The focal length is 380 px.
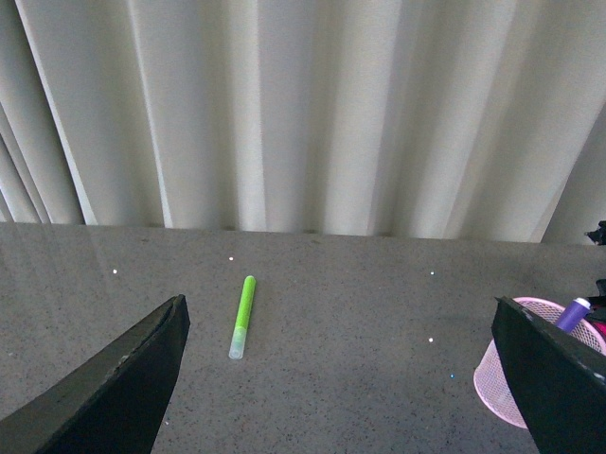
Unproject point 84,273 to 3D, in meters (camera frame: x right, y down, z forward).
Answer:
(-0.313, 0.059, 0.538)

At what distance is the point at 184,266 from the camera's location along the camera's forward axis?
0.562 meters

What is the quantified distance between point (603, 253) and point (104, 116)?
0.847 m

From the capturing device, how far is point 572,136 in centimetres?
55.4

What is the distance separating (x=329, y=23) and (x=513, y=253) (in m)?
0.469

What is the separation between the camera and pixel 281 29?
1.573ft

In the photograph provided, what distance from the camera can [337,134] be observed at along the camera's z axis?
1.882 ft

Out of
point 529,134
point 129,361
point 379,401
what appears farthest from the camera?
point 529,134

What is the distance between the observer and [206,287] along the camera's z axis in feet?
1.723

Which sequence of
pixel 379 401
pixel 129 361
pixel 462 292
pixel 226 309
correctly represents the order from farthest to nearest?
pixel 462 292
pixel 226 309
pixel 379 401
pixel 129 361

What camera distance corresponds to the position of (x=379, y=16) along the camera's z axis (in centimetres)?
47.0

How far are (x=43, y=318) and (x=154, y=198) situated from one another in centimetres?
26.0

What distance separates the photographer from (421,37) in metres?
0.519

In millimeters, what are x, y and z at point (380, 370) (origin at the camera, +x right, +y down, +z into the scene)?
(87, 155, 422)

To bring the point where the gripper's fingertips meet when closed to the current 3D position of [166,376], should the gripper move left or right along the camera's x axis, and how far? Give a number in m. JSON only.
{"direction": "left", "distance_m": 0.041}

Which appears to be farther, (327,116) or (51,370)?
(327,116)

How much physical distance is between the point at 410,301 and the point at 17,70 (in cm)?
61.8

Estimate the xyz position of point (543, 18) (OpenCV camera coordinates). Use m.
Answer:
(0.329, -0.292, 0.511)

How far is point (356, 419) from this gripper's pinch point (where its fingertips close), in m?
0.319

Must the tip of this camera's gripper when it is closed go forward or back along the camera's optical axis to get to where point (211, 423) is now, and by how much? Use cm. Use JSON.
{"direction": "forward", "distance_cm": 25.9}

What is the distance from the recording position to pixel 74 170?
0.577 meters

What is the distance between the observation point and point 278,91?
1.718ft

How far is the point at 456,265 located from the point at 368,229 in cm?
15.4

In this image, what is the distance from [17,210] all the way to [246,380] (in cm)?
52.2

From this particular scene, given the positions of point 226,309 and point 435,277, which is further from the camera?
point 435,277

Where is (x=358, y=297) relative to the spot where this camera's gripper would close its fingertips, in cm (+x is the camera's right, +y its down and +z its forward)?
(6.8, 6.8, 42.0)

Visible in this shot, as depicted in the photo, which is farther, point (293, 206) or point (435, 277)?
point (293, 206)
